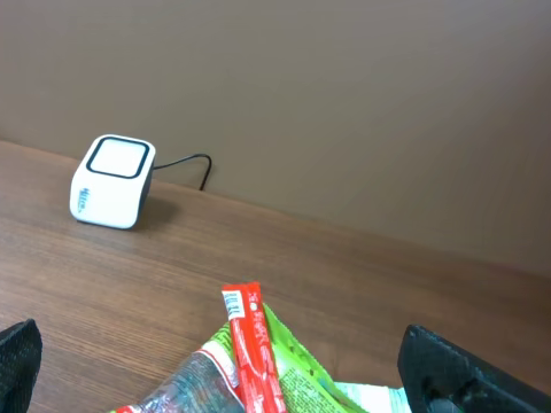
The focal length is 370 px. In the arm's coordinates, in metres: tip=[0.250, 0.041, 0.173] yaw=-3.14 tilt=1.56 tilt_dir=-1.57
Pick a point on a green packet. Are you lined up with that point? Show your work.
Green packet: at (199, 389)
Spot straight below the gripper: below the image
Error right in the image ≈ 0.014 m
Error up in the image ≈ 0.111 m
Image right, in the arm's axes = (cos(yaw), sin(yaw)) = (cos(-3.14), sin(-3.14)) = (-1.000, -0.002)
Image up, in the arm's axes = (-sin(yaw), cos(yaw)) = (0.002, -1.000)
Move = error right × image right + error up × image up = 0.014 × (-1.000, -0.002) + 0.111 × (0.002, -1.000) = (-0.014, -0.111) m
Goal = tip + move = (0.250, 0.041) + (-0.014, -0.111) = (0.236, -0.070) m
Length of the move = √((-0.014)² + (-0.111)²) = 0.112 m
Lined up (within 0.02 m)? 0.112 ≥ 0.02, so no
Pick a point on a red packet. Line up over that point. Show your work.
Red packet: at (248, 343)
Spot straight below the gripper: below the image
Error right in the image ≈ 0.047 m
Error up in the image ≈ 0.142 m
Image right, in the arm's axes = (cos(yaw), sin(yaw)) = (cos(-3.14), sin(-3.14)) = (-1.000, -0.002)
Image up, in the arm's axes = (-sin(yaw), cos(yaw)) = (0.002, -1.000)
Move = error right × image right + error up × image up = 0.047 × (-1.000, -0.002) + 0.142 × (0.002, -1.000) = (-0.047, -0.142) m
Goal = tip + move = (0.250, 0.041) + (-0.047, -0.142) = (0.203, -0.101) m
Length of the move = √((-0.047)² + (-0.142)²) = 0.150 m
Already lined up (within 0.02 m)? 0.150 ≥ 0.02, so no
